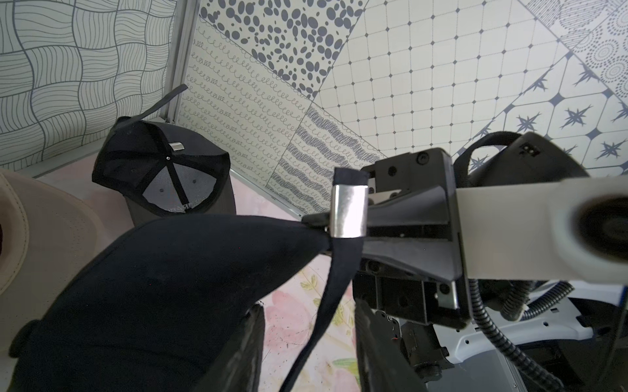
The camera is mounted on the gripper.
Operator: how do i move the hand so it points straight at the strap @ (342, 266), left/right and up/down
In centimeters, please. Say it as you would aloud.
Robot: right one centimetre, up two centimetres
Operator: Please report the distance between the lens and the strap @ (342, 266). In centimeters, please. Say it as you would aloud.
Robot: nine centimetres
